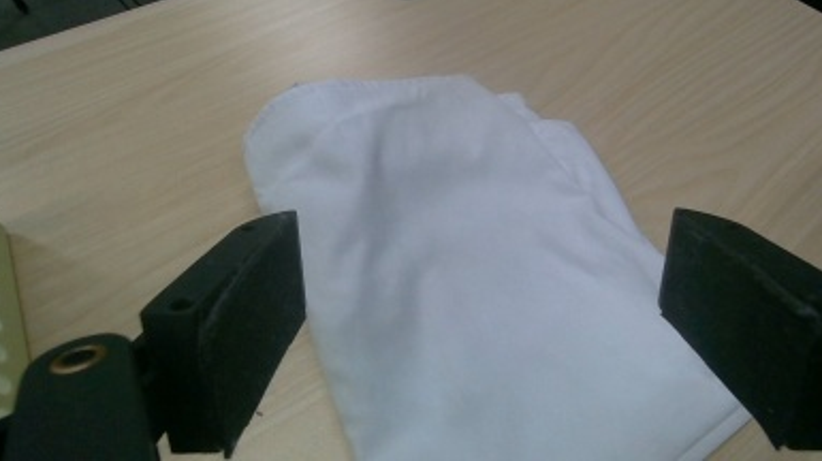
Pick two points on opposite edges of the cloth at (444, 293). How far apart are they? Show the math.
True span: about 16.4 cm
Edge pixels: (317, 341), (633, 222)
Span in pixels = sqrt((633 - 317)^2 + (341 - 222)^2) = 338 px
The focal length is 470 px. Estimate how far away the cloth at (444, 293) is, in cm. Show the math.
Distance = focal length * true span / span in pixels = 470 * 16.4 / 338 = 22.8 cm
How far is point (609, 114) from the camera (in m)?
0.30
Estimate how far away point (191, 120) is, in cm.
29.3
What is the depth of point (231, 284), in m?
0.07
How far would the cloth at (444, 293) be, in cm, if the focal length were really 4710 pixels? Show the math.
Distance = focal length * true span / span in pixels = 4710 * 16.4 / 338 = 228.5 cm
